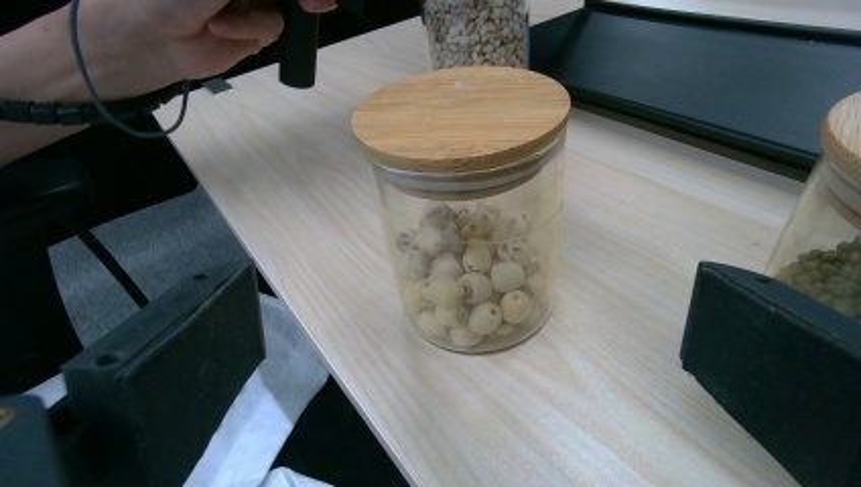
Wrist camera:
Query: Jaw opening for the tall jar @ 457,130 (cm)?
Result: ~6 centimeters
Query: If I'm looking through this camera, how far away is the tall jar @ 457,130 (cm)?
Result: ~13 centimeters
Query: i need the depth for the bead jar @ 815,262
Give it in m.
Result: ~0.12 meters
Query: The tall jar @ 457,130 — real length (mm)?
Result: ~109 millimeters
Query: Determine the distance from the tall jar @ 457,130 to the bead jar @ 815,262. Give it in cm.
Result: ~11 centimeters
